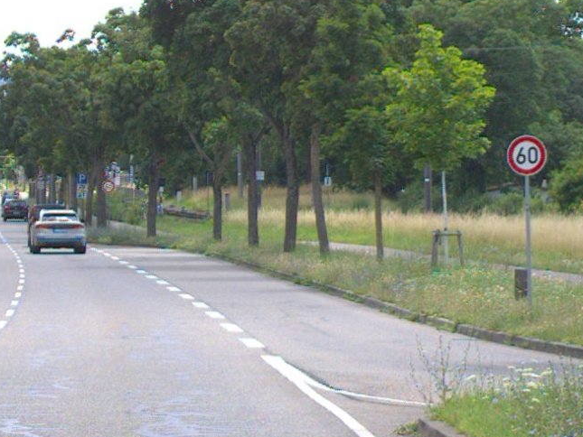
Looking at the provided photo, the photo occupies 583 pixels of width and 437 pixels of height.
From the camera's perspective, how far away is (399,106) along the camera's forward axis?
2987 inches

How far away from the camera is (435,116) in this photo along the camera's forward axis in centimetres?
6425

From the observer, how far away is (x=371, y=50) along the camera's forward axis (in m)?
75.2

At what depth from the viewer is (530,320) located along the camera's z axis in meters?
47.0
